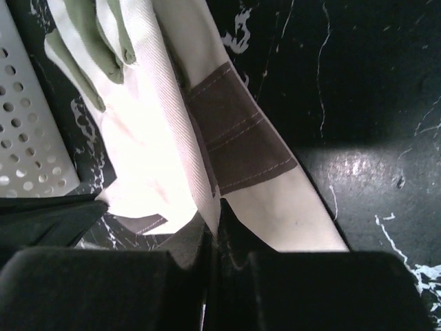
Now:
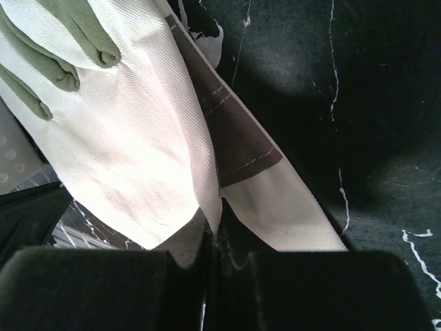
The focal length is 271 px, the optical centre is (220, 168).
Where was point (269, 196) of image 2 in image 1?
[279, 193]
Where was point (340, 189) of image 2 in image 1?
[330, 186]
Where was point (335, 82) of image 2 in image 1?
[322, 111]
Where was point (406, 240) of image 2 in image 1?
[378, 223]
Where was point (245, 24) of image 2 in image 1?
[264, 74]
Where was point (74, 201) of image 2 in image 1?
[102, 215]
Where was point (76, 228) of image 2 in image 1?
[96, 243]
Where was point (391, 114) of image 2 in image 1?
[358, 131]
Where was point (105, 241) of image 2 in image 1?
hidden
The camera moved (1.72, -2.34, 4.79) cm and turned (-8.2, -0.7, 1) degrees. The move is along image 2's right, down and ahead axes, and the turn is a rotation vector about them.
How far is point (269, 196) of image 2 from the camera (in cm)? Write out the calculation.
In image 1: (279, 193)
Lens distortion: small
Without the rotation = (279, 193) rotated by (8.2, 0.7, -1) degrees = (282, 153)
Shift in y = 153 - 196 = -43 px
Pixels from centre = 153 - 168 = -15 px
Depth = (focal length * move down - pixels from centre * move ahead) / shift = (271 * (-2.34) - (-15) * 4.79) / (-43) = (-634.14 - (-71.85)) / (-43) = -562.29 / (-43) = 13.1 cm
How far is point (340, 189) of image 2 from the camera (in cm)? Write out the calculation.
In image 1: (330, 186)
Lens distortion: small
Without the rotation = (330, 186) rotated by (8.2, 0.7, -1) degrees = (334, 145)
Shift in y = 145 - 189 = -44 px
Pixels from centre = 145 - 168 = -23 px
Depth = (focal length * move down - pixels from centre * move ahead) / shift = (271 * (-2.34) - (-23) * 4.79) / (-44) = (-634.14 - (-110.17)) / (-44) = -523.97 / (-44) = 11.9 cm
